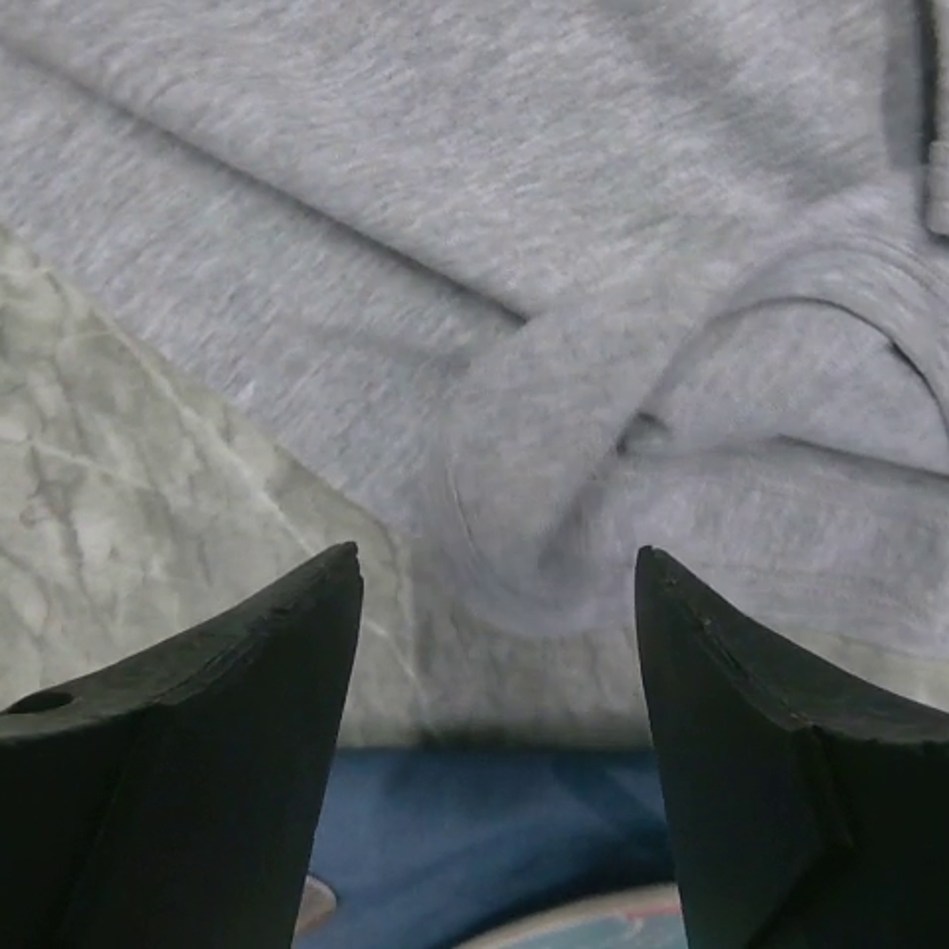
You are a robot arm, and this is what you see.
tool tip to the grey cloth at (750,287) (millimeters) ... 76
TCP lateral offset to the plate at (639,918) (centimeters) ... 4 right
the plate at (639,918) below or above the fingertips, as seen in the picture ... below
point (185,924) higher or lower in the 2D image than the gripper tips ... lower
